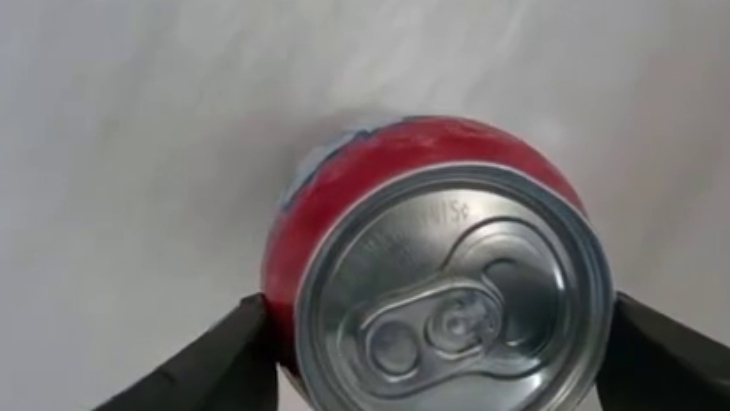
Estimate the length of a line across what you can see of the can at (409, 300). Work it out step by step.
Physical size ≈ 5.9 cm
Endpoints: (278, 335), (602, 250)
Size in pixels = √((602 − 278)² + (335 − 250)²) = 335 px
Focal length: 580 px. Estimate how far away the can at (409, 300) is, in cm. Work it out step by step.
Depth = focal length × physical size ÷ size in pixels = 580 × 5.9 ÷ 335 = 10.2 cm
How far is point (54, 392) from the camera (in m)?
0.209
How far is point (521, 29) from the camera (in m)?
0.224
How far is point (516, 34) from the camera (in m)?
0.224
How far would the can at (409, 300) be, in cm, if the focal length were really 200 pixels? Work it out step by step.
Depth = focal length × physical size ÷ size in pixels = 200 × 5.9 ÷ 335 = 3.5 cm
